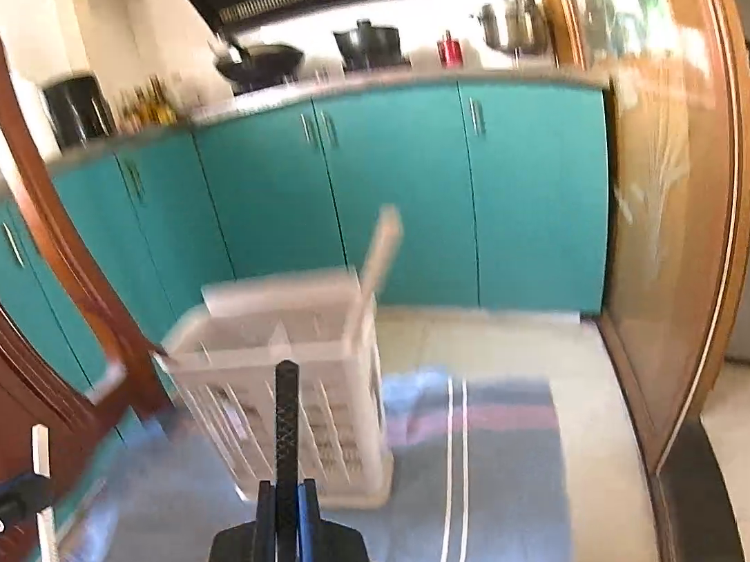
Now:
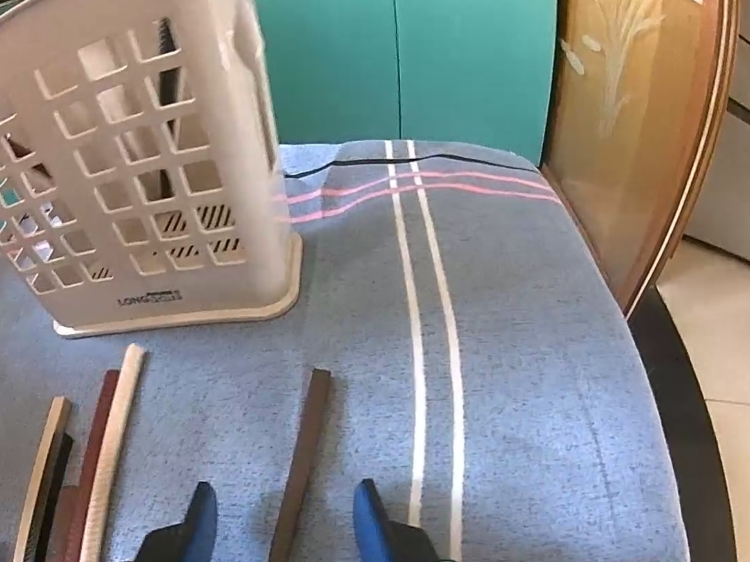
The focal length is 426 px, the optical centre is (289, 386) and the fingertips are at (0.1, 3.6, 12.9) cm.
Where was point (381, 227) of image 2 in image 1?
[439, 453]
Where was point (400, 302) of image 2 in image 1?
[442, 505]
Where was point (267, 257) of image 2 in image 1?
[375, 477]
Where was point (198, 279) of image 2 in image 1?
[336, 484]
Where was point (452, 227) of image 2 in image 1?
[479, 456]
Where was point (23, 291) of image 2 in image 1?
[215, 464]
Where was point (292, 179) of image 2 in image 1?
[391, 414]
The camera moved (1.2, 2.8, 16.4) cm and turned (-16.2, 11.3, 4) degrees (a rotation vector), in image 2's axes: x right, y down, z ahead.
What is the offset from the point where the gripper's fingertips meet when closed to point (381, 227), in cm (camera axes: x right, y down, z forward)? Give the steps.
Match in image 1: (439, 453)
Lens distortion: too large to triangulate
Depth by eye ≈ 19.3 cm
Right of the camera ≈ 4.5 cm
Down from the camera ≈ -7.7 cm
From the fingertips = (right, down, depth) - fingertips = (4.5, -7.7, 19.3) - (0.1, 3.6, 12.9) = (4.4, -11.3, 6.4) cm
Between the fingers? no
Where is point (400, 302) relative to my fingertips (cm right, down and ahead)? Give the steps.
Match in image 1: (442, 505)
Lens distortion: too large to triangulate
Depth by eye ≈ 16.8 cm
Right of the camera ≈ 4.5 cm
Down from the camera ≈ -3.4 cm
From the fingertips = (right, down, depth) - fingertips = (4.5, -3.4, 16.8) - (0.1, 3.6, 12.9) = (4.4, -7.0, 3.9) cm
Between the fingers? no
